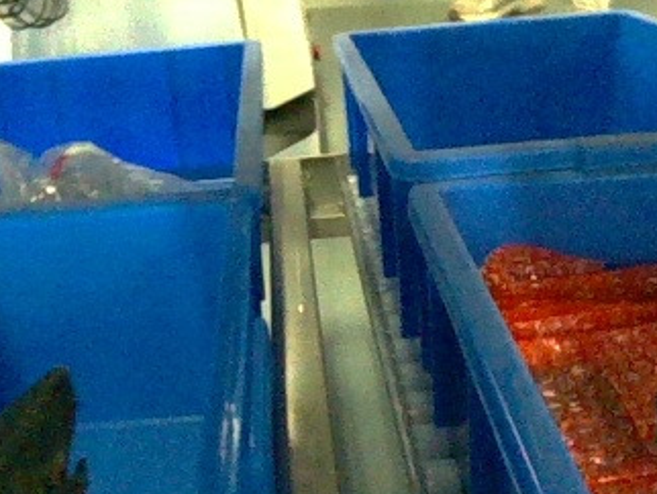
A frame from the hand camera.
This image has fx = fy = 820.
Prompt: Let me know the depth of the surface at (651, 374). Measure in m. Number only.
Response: 0.431

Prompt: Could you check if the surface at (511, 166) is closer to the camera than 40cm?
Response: no

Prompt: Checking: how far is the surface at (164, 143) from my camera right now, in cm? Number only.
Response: 98.1

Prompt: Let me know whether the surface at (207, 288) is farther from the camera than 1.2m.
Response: no

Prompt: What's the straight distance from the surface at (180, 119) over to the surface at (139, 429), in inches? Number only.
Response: 19.9

